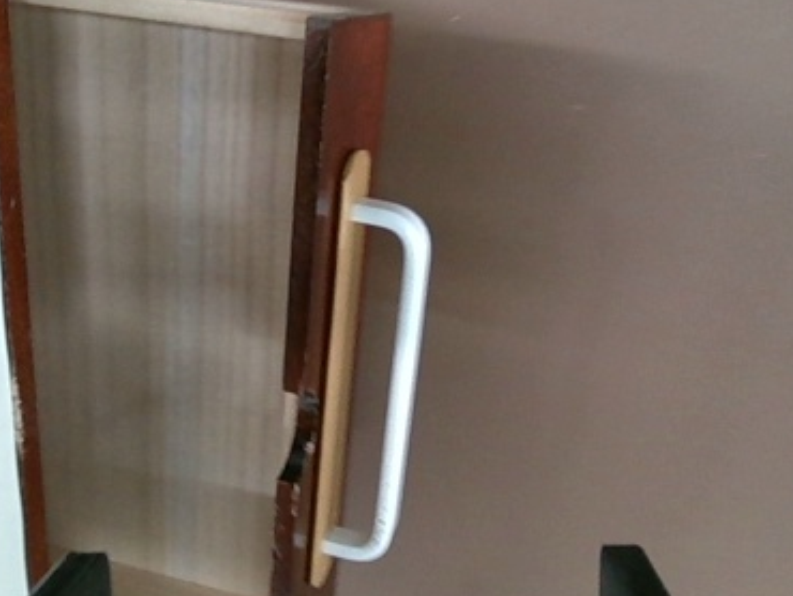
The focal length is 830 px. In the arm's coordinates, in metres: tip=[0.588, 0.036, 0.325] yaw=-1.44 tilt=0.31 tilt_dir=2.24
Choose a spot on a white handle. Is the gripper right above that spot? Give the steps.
White handle: pixel (350, 545)
Spot straight below the gripper: (538, 171)
Gap right in the image ≈ -0.062 m
Gap up in the image ≈ -0.142 m
Image right, in the arm's axes = (cos(yaw), sin(yaw)) = (cos(-1.44), sin(-1.44)) = (0.130, -0.991)
Image up, in the arm's axes = (-sin(yaw), cos(yaw)) = (0.991, 0.130)
Move = gap right * image right + gap up * image up = -0.062 * (0.130, -0.991) + (-0.142) * (0.991, 0.130) = (-0.149, 0.043) m
New position = tip + move = (0.588, 0.036) + (-0.149, 0.043) = (0.439, 0.079) m
Distance to move = sqrt((-0.149)^2 + 0.043^2) = 0.155 m
Lined up (within 0.02 m)? 0.155 >= 0.02, so no
